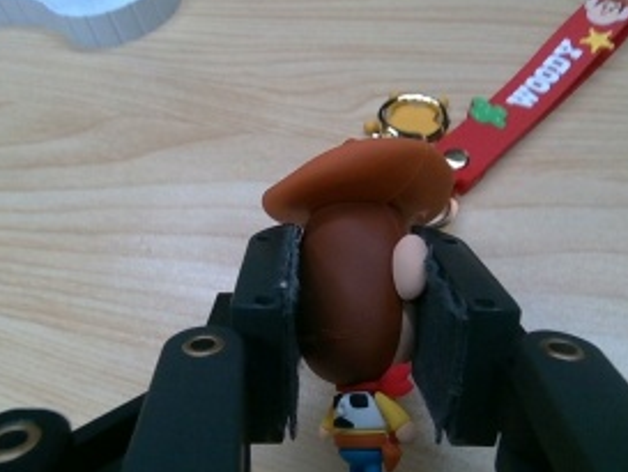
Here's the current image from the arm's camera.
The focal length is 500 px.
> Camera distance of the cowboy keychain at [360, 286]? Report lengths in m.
About 0.091 meters
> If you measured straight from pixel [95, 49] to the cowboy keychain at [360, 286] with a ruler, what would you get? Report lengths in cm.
About 19.0 centimeters
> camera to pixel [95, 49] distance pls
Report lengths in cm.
About 22.1 centimeters
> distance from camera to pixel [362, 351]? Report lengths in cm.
About 9.0 centimeters
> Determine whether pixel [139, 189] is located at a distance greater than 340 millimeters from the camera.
Nope
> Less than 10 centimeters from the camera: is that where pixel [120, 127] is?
Nope
